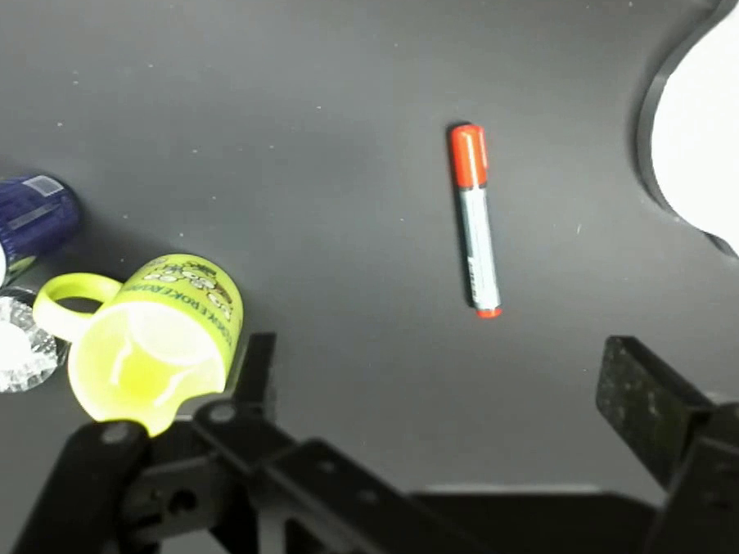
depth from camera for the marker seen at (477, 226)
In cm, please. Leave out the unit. 40.4
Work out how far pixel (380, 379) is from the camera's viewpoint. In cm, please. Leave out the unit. 45.0
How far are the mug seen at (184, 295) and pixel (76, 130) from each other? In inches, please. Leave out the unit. 5.4
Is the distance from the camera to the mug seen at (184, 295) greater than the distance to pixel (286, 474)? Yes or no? Yes.
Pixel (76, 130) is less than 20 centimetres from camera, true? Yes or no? No.
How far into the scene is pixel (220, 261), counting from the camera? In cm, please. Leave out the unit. 40.9
